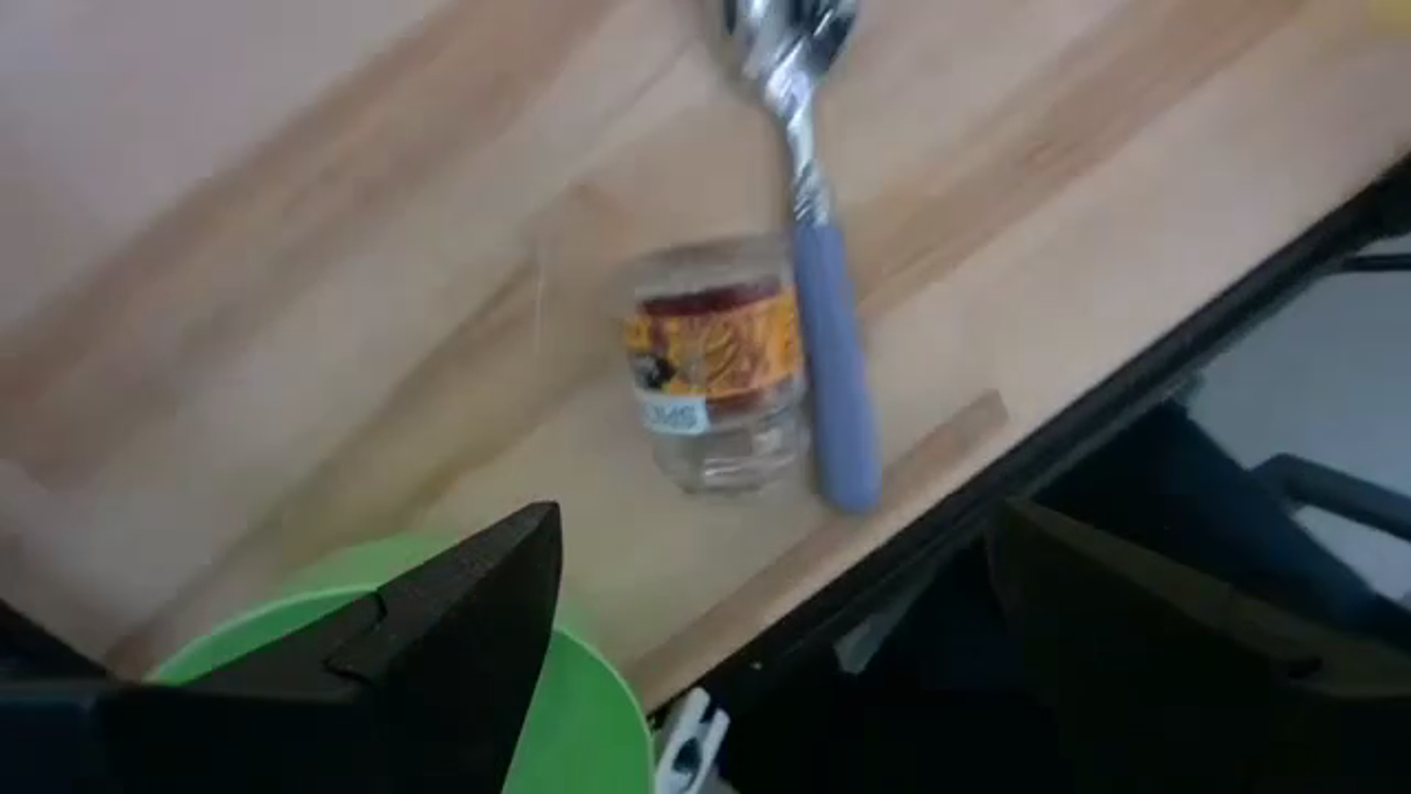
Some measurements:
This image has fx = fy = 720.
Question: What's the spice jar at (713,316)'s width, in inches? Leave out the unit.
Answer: 1.6

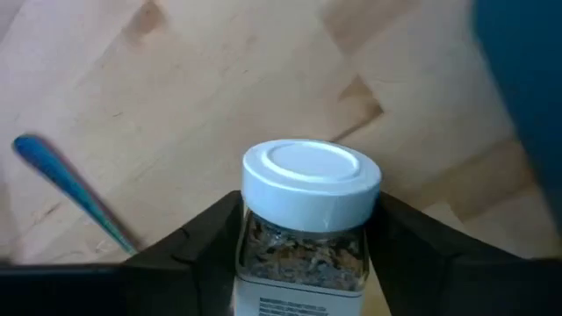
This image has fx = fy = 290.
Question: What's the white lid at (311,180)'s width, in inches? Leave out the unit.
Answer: 1.6

